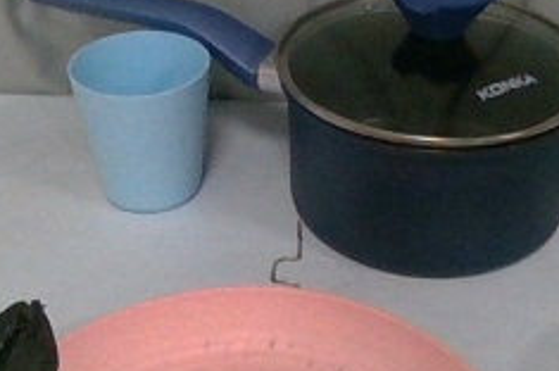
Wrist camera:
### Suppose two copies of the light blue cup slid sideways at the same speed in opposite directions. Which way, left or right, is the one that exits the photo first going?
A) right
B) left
B)

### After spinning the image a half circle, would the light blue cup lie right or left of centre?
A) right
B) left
A)

